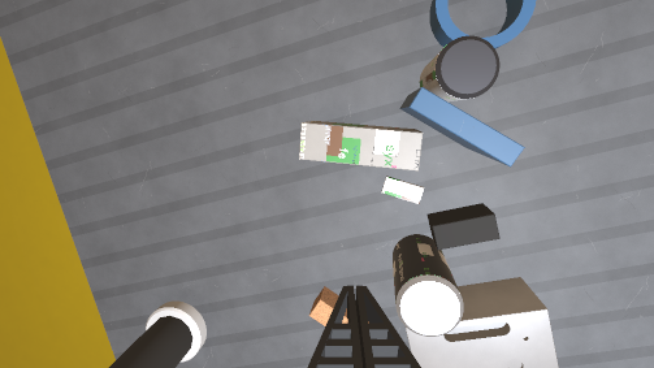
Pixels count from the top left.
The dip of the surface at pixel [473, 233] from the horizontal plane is 0°.
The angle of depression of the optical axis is 75°.
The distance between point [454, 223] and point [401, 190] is 3.0 inches.
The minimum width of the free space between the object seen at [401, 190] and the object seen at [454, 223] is 0.7 inches.
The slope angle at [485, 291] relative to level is 90°.
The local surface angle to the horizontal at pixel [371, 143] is 0°.
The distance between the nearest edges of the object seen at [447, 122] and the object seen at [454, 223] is 2.9 inches.
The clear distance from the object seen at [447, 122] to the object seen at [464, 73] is 0.3 inches.
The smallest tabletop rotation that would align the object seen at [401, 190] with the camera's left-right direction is 16°.
